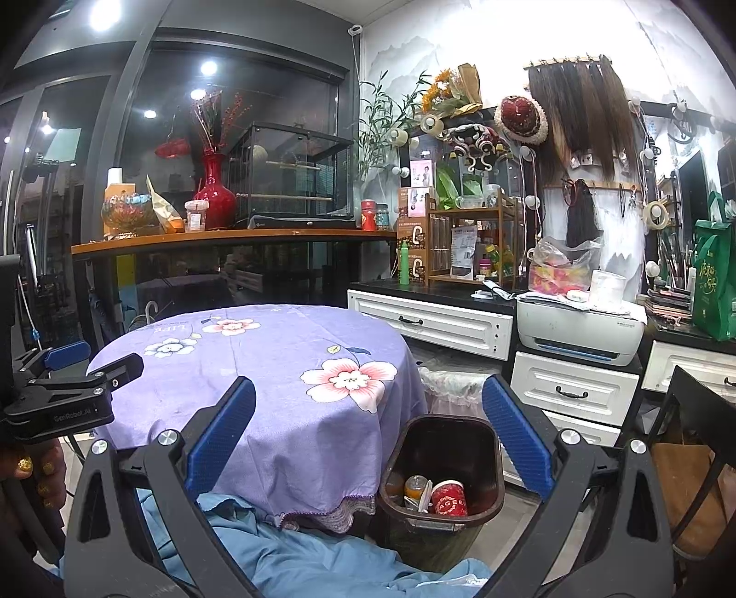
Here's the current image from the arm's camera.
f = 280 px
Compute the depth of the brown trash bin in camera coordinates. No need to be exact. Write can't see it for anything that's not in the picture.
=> approximately 595 mm
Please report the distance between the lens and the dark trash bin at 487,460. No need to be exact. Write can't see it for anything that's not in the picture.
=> approximately 496 mm
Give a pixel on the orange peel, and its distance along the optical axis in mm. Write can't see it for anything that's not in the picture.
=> can't see it
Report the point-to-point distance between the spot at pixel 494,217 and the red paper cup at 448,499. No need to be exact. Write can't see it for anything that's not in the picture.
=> approximately 1000 mm
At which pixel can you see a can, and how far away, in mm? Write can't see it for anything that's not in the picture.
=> 416,488, 544 mm
